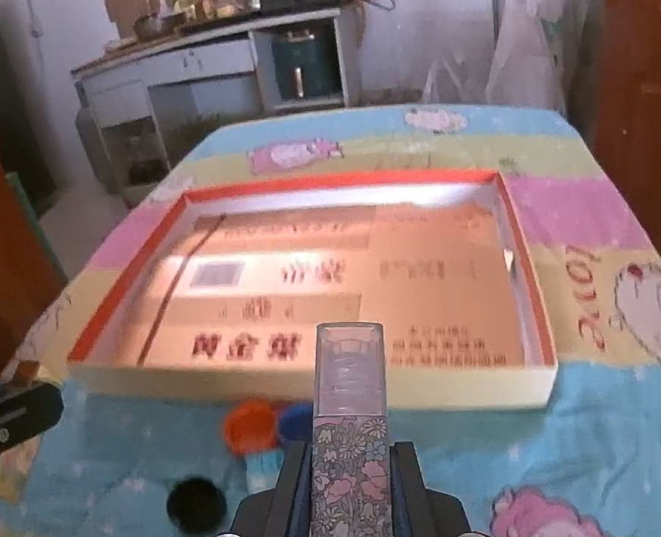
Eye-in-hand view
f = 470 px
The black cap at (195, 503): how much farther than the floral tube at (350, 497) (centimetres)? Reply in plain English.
Measured from the camera, the black cap at (195, 503) sits behind the floral tube at (350, 497) by 10.3 cm.
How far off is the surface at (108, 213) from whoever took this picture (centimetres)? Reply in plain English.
From the viewpoint of this photo, the surface at (108, 213) is 219.2 cm away.
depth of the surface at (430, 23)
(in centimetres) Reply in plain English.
The estimated depth of the surface at (430, 23) from the camera is 184.7 cm.
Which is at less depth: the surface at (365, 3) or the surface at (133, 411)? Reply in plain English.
Out of the surface at (365, 3) and the surface at (133, 411), closest to the camera is the surface at (133, 411).
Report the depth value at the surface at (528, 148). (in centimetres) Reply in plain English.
The depth of the surface at (528, 148) is 51.0 cm.
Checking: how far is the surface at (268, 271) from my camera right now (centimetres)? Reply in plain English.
The distance from the camera to the surface at (268, 271) is 35.6 cm.
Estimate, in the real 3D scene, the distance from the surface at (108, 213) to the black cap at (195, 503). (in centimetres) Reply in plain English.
The vector from the surface at (108, 213) to the black cap at (195, 503) has a length of 229.2 cm.
